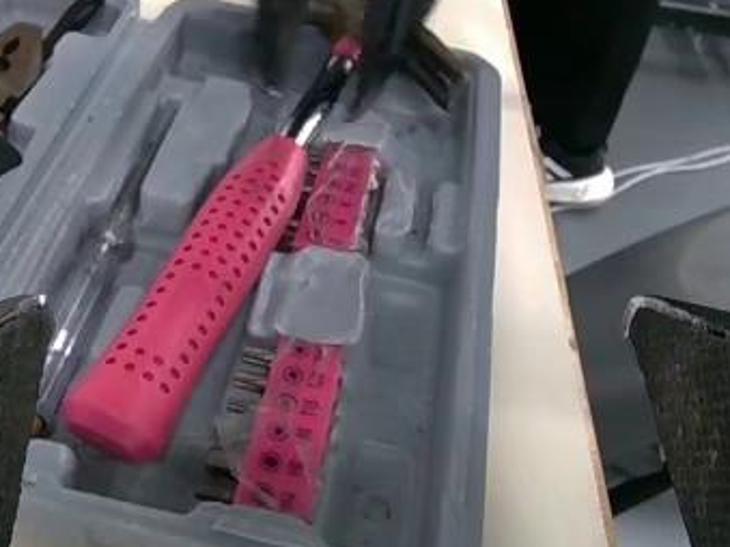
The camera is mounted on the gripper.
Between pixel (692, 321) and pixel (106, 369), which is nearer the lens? Pixel (692, 321) is the nearer one.
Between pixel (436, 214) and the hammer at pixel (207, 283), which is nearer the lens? The hammer at pixel (207, 283) is the nearer one.
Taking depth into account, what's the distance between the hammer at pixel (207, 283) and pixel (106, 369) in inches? I'd say 1.4 in.
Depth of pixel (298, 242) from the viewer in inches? Somewhere near 9.1 in.
